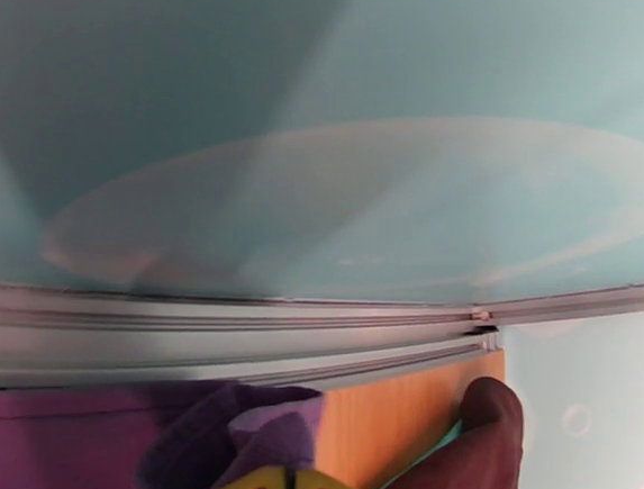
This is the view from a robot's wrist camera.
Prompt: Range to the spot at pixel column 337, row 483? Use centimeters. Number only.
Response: 8.0

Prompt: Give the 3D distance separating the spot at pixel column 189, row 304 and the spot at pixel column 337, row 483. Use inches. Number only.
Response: 9.5

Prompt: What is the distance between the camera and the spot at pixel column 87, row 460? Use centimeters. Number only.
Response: 19.0

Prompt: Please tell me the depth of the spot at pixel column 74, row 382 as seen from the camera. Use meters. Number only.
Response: 0.219

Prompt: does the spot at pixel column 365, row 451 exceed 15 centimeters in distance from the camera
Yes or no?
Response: yes

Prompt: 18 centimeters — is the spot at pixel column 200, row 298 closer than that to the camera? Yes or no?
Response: no

